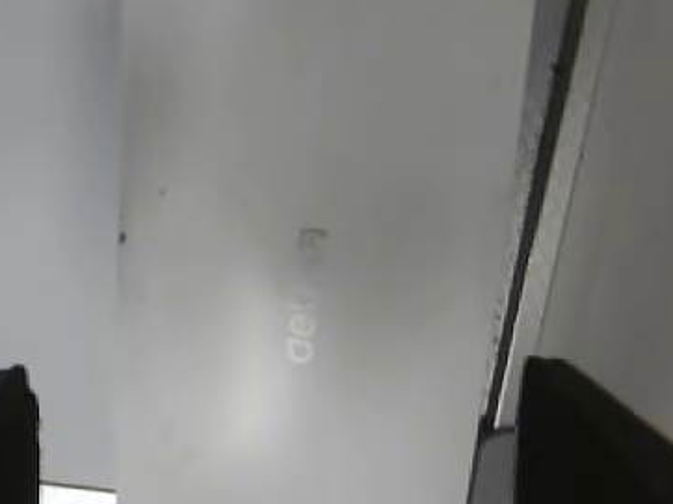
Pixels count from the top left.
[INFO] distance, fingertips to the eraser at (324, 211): 5 centimetres
